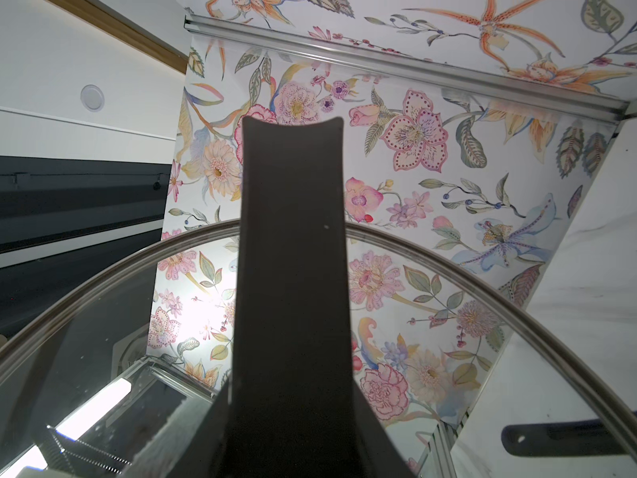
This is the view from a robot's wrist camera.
<question>What's the range from the camera to point (528,437)? [mm] No need to be exact.</question>
<answer>324 mm</answer>
<question>What's the camera depth reading for point (196,306)? [mm] No need to be exact.</question>
<answer>847 mm</answer>
<question>distance from camera to point (234,440)? [mm] No need to be exact.</question>
<answer>62 mm</answer>
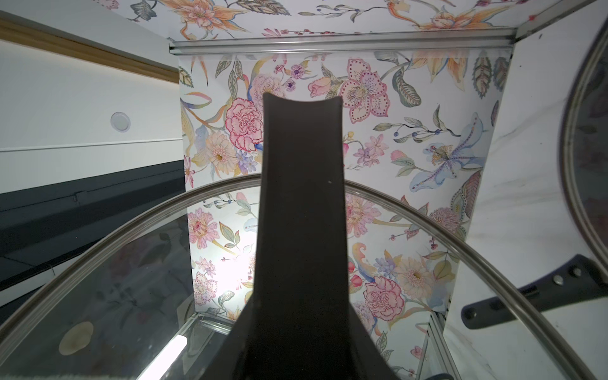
<question>What's the range from the camera to point (95,167)? [mm] No need to be exact.</question>
<answer>1514 mm</answer>
<question>What's the camera depth reading for point (521,31)? [mm] No need to be exact.</question>
<answer>448 mm</answer>
<question>distance from camera to point (432,304)? [mm] No need to be exact.</question>
<answer>681 mm</answer>
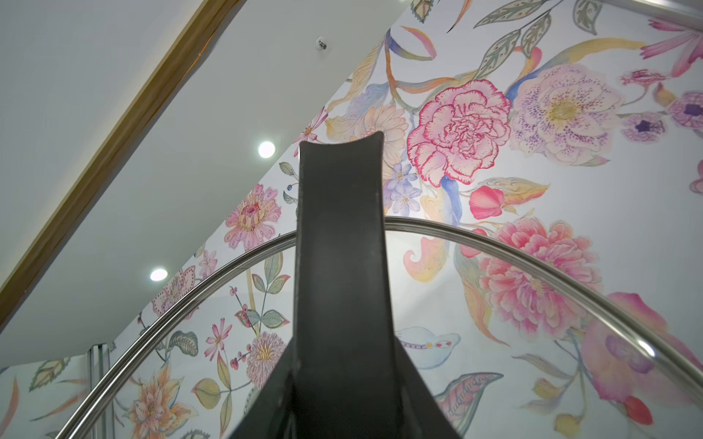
<question>What's the range from the camera to point (616,276)? [mm] No need to be exact.</question>
<answer>271 mm</answer>
<question>What's the camera depth reading for point (611,416)? [mm] No need to be exact.</question>
<answer>250 mm</answer>
<question>distance from camera to point (498,167)? [mm] No need to be exact.</question>
<answer>352 mm</answer>
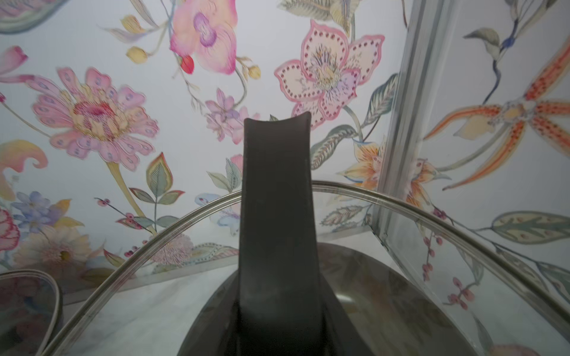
<question>What's the range from the camera to point (503,266)? [mm] No need to be exact.</question>
<answer>117 mm</answer>
<question>What's the camera depth reading for point (259,339)? [mm] No need to be exact.</question>
<answer>66 mm</answer>
<question>distance from camera to point (290,174)? [mm] No need to be exact.</question>
<answer>90 mm</answer>
